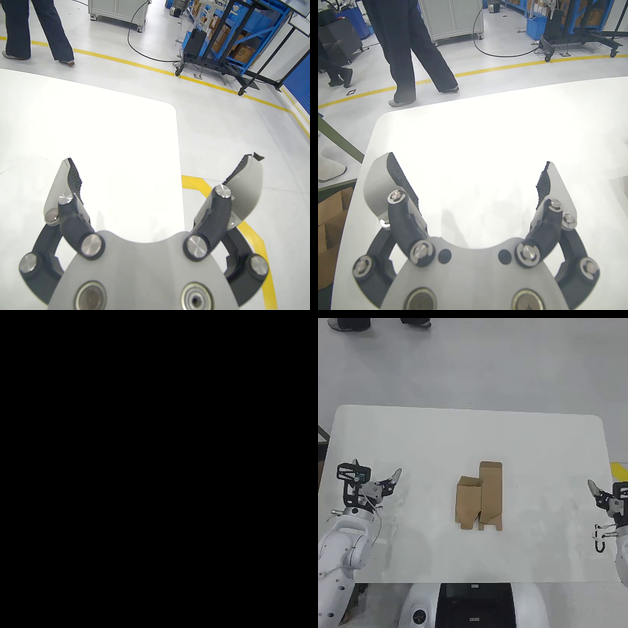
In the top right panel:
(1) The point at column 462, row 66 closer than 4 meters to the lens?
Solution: yes
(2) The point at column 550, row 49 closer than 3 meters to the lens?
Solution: yes
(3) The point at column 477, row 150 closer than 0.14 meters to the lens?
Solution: no
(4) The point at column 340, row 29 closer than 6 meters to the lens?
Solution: yes
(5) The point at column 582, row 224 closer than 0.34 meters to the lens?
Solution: yes
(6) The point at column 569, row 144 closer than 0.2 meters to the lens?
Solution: no
